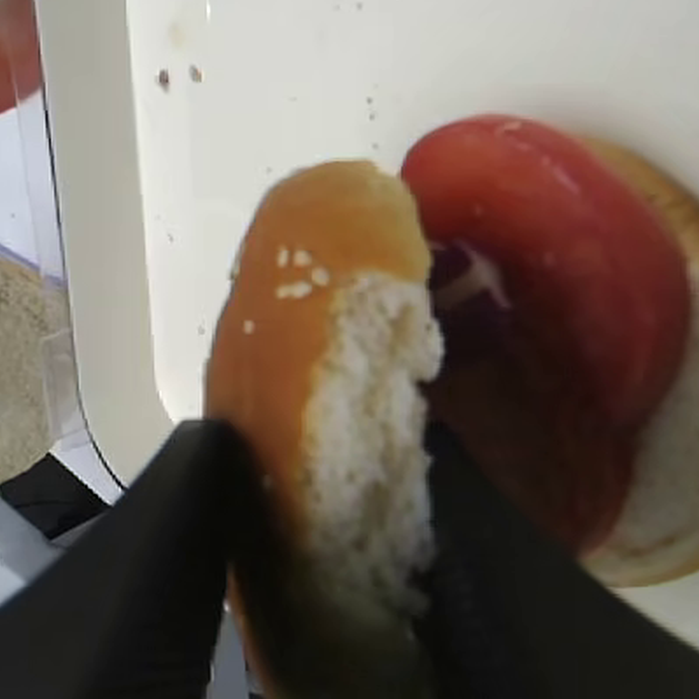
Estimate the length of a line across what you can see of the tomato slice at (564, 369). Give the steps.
Physical span ≈ 6.8 cm
Edge pixels: (530, 121), (589, 545)
Span in the image = √((589 − 530)² + (545 − 121)²) = 428 px
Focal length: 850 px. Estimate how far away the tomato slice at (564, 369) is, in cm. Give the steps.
Distance from the camera = focal length × physical span ÷ span in the image = 850 × 6.8 ÷ 428 = 13.5 cm
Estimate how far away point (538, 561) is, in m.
0.08
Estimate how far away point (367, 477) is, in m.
0.09
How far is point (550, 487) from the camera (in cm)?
13.6
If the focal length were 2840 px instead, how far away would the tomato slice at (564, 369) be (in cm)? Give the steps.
Distance from the camera = focal length × physical span ÷ span in the image = 2840 × 6.8 ÷ 428 = 45.1 cm
